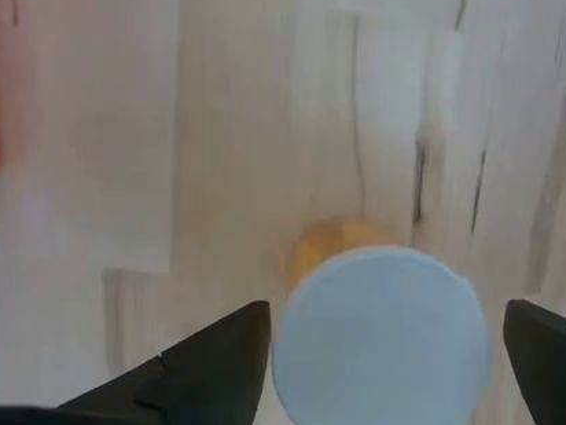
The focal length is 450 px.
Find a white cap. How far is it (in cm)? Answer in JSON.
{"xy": [382, 352], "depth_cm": 8.8}
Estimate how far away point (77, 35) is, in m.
0.13
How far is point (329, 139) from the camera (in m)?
0.14
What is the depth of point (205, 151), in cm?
13.9
